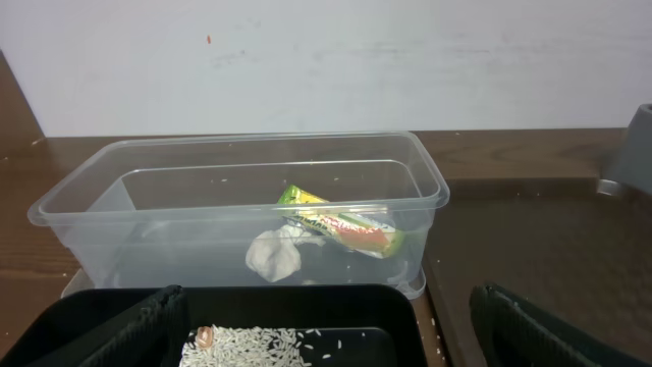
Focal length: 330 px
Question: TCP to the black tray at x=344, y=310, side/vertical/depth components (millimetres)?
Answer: 13 mm right; 136 mm down; 123 mm forward.

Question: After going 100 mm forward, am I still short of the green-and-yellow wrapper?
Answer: Yes.

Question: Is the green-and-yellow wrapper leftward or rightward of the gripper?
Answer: Right.

